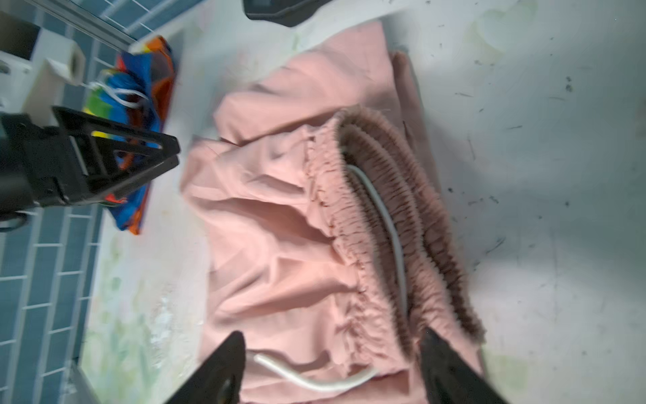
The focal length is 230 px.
Operator: Camera-wise, the spot at (276, 215) or the waistband at (384, 216), which is closer?
[A] the waistband at (384, 216) [B] the spot at (276, 215)
Robot: A
Operator: How far back from the lens is the spot at (377, 305)?
[A] 66 mm [B] 115 mm
Robot: B
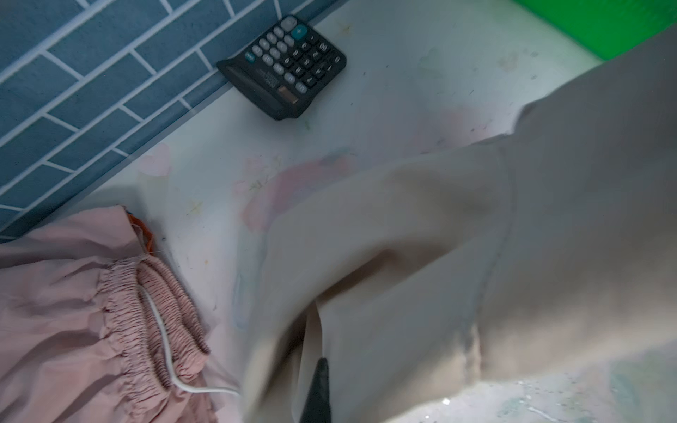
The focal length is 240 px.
Operator: Camera-wise, the spot at (59, 315) or the spot at (149, 94), which is closer?
[A] the spot at (149, 94) [B] the spot at (59, 315)
Robot: B
Operator: How far back from the lens is the black calculator at (290, 66)?
[A] 689 mm [B] 157 mm [C] 328 mm
Robot: C
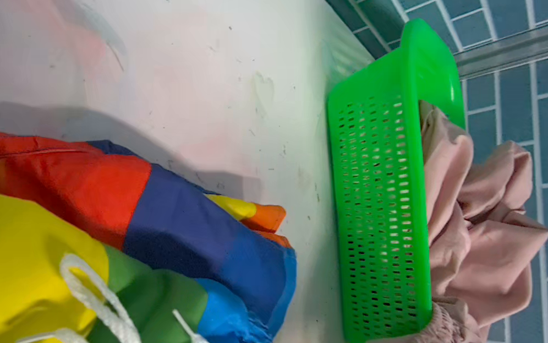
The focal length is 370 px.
Operator: Camera-wise, the spot at (357, 33) or the dusty pink shorts at (478, 238), which is closer?
[A] the spot at (357, 33) [B] the dusty pink shorts at (478, 238)
Robot: B
Operator: How far back from the lens is the spot at (116, 149)?
[A] 98 mm [B] 193 mm
Robot: B
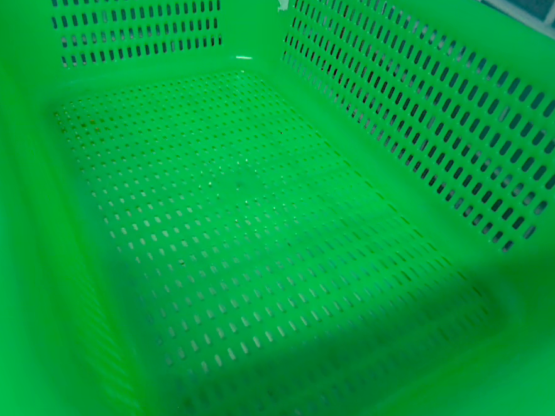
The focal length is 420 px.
Operator: How far back from the lens is the spot at (513, 153)?
[A] 693 mm [B] 221 mm [C] 391 mm
Robot: B
